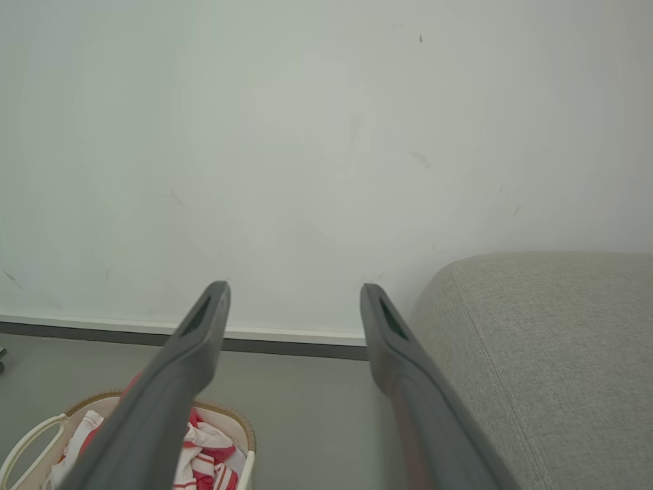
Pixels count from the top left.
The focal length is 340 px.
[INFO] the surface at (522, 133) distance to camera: 519 mm
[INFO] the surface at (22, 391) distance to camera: 622 mm
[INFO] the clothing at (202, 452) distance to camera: 418 mm
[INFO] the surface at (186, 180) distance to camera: 582 mm
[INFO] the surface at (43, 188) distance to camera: 606 mm
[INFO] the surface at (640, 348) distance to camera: 269 mm
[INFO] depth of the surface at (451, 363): 343 mm
